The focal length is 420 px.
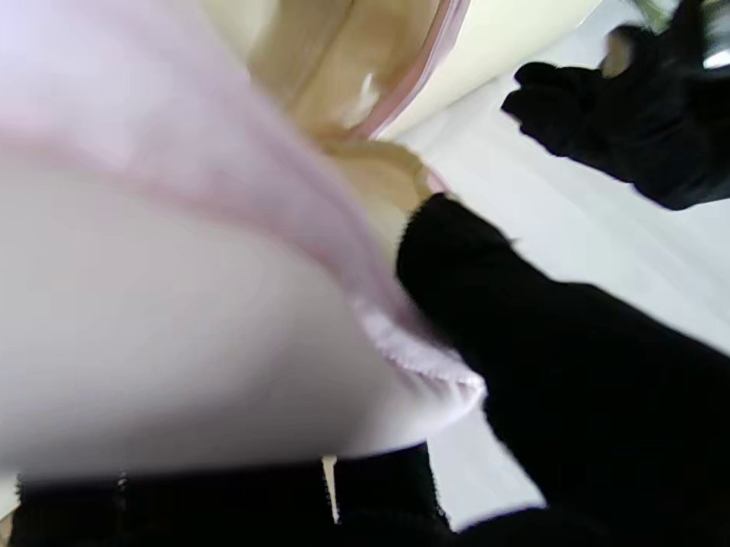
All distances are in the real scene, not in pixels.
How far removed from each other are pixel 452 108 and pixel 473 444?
1.542ft

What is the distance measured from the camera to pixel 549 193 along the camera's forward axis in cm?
60.9

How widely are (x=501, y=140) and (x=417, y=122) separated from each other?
0.424ft

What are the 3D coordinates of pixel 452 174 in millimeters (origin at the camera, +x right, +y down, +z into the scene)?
(115, -135, 589)

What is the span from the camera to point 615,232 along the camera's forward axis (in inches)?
23.58

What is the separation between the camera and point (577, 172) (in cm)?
63.8

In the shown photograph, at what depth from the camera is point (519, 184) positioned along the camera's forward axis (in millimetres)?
606

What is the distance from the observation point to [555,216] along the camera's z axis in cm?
59.3

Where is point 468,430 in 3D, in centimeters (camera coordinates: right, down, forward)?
(11.0, 17.0, 47.1)

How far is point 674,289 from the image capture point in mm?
572

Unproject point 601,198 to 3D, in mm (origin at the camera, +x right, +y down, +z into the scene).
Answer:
(320, -103, 622)

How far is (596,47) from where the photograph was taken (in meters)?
0.762

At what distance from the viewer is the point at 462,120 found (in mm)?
640

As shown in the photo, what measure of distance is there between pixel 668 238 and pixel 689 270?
48 millimetres

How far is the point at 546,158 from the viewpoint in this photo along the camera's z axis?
638 millimetres

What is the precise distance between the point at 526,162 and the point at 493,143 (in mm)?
52
